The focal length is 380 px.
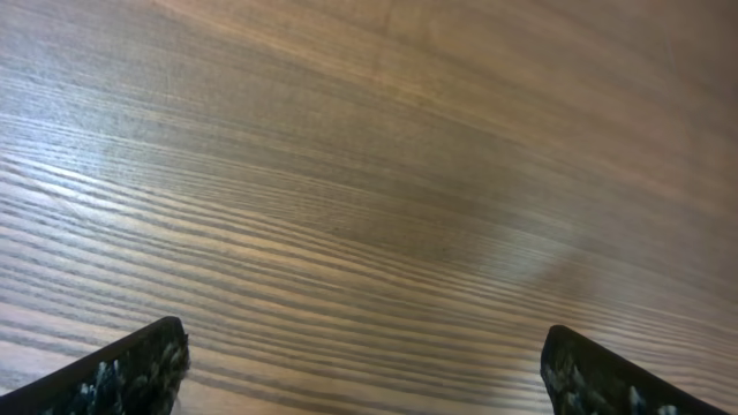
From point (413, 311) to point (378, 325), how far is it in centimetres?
2.9

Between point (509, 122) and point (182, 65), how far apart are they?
0.873ft

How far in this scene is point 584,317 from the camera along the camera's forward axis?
32.6 cm

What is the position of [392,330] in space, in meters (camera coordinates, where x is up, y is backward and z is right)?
(-0.088, -0.270, 0.016)

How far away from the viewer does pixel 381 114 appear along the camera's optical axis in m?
0.295

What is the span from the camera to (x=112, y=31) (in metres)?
0.242

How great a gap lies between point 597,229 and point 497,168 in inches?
4.70

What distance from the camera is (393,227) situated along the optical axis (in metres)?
0.283

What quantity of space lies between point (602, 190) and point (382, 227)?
0.757 ft

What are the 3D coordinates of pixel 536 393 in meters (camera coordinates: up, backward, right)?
(-0.149, -0.299, 0.134)

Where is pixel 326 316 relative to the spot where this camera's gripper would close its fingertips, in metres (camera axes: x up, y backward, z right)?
(-0.040, -0.162, -0.029)

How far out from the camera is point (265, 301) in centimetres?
24.6

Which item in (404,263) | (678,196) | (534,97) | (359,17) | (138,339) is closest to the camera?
(138,339)

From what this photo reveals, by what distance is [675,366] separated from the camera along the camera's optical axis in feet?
1.153

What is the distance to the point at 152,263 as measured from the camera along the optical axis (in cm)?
22.9

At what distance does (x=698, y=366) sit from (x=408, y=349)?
1.013ft

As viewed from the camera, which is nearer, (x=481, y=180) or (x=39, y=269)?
(x=39, y=269)

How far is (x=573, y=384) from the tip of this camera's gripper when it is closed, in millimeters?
48

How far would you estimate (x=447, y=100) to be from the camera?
0.318 meters

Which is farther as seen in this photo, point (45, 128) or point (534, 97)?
point (534, 97)

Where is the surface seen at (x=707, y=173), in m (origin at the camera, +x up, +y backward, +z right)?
(0.039, -0.413, 0.376)

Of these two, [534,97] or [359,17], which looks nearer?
[359,17]

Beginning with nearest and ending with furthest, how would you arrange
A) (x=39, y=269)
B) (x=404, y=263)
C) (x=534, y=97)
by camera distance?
(x=39, y=269) → (x=404, y=263) → (x=534, y=97)

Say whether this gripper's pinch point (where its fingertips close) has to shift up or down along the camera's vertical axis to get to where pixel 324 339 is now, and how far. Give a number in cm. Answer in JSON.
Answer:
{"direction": "down", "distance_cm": 5.5}

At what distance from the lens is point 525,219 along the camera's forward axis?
32.3 centimetres

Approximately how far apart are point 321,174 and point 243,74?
9.0 centimetres

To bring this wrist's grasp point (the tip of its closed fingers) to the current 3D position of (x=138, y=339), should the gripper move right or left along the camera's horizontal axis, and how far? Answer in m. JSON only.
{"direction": "left", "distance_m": 0.048}
